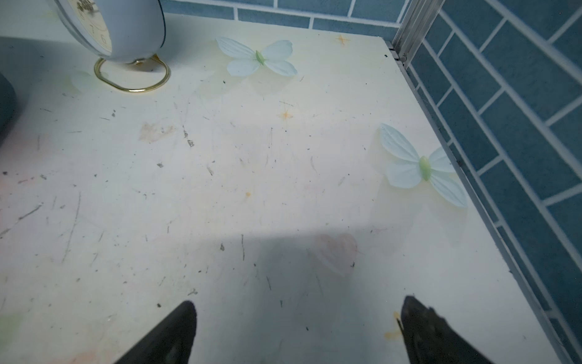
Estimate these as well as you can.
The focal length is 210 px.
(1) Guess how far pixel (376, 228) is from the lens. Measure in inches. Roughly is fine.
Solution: Approx. 7 in
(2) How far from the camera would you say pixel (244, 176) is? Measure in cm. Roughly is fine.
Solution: Approx. 19 cm
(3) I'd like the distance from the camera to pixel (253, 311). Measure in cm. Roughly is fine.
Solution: Approx. 14 cm
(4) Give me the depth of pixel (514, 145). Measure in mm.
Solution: Approx. 242 mm
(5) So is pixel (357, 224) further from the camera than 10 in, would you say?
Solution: Nope
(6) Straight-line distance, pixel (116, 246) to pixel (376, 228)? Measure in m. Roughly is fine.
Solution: Approx. 0.20 m
